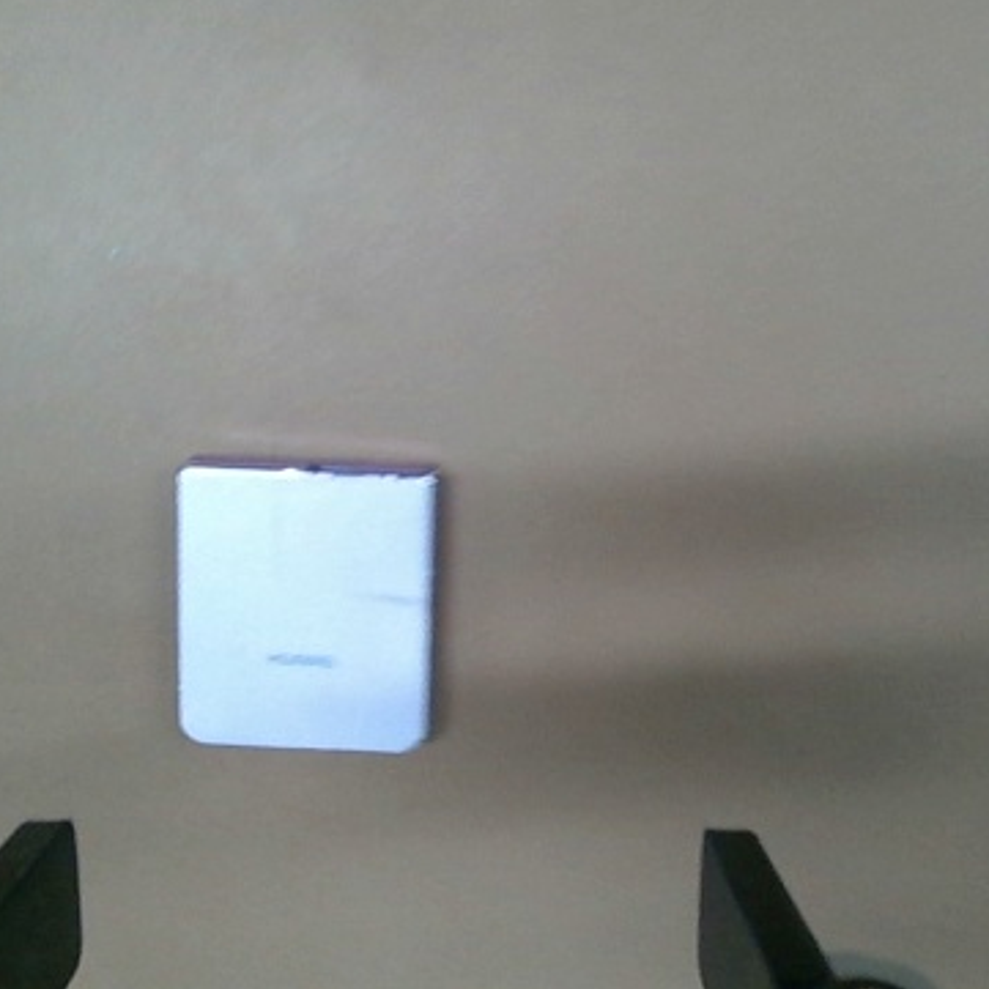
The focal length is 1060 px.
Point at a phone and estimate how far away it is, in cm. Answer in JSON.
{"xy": [305, 604], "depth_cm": 31.9}
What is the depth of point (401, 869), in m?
0.34
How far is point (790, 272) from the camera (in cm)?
30.2
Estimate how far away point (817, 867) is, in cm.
32.6
